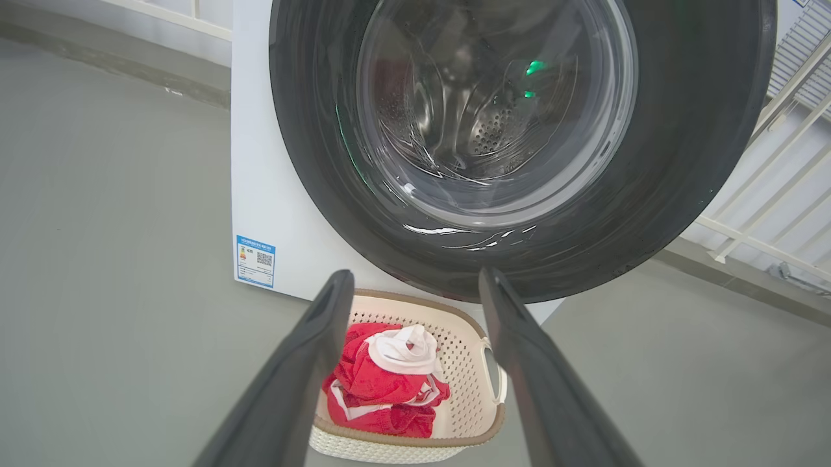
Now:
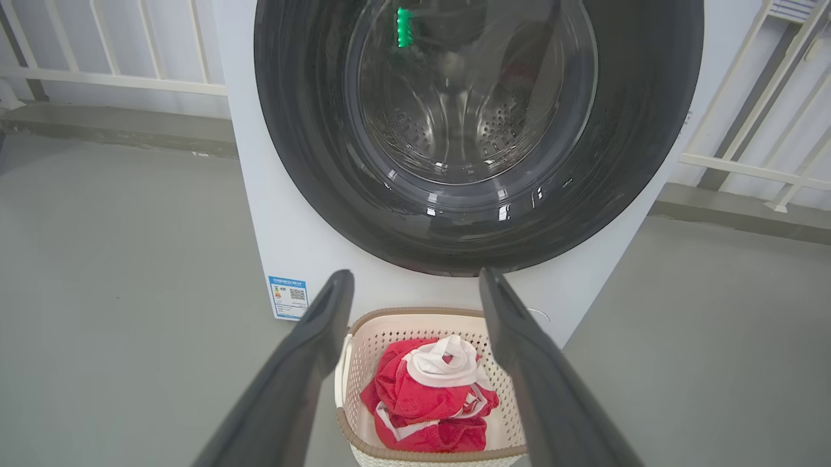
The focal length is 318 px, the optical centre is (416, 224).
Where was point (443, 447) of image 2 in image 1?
[392, 431]
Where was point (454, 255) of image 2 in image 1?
[435, 248]
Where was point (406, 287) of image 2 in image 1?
[378, 270]
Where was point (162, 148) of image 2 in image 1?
[131, 77]
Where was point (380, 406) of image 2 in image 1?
[335, 384]
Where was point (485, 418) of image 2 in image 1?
[435, 408]
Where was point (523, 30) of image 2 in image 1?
[550, 44]
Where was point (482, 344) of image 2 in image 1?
[442, 337]
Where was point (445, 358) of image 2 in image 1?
[408, 346]
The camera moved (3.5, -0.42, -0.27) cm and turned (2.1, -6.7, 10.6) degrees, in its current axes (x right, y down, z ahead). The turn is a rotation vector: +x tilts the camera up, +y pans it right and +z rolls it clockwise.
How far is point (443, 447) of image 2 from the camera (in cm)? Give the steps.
In image 1: (392, 431)
Lens distortion: small
Without the rotation = (392, 431) rotated by (-2.1, 6.7, -10.6) degrees = (470, 447)
Shift in x = 470 - 443 = 27 px
Pixels from centre = 470 - 416 = 54 px
Depth = (focal length * move right - pixels from centre * move ahead) / shift = (318 * 3.5 - 54 * (-0.27)) / 27 = (1113 - (-14.58)) / 27 = 1127.58 / 27 = 41.8 cm
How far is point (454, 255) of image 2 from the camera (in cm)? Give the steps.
In image 1: (435, 248)
Lens distortion: small
Without the rotation = (435, 248) rotated by (-2.1, 6.7, -10.6) degrees = (478, 253)
Shift in x = 478 - 454 = 24 px
Pixels from centre = 478 - 416 = 62 px
Depth = (focal length * move right - pixels from centre * move ahead) / shift = (318 * 3.5 - 62 * (-0.27)) / 24 = (1113 - (-16.74)) / 24 = 1129.74 / 24 = 47.1 cm
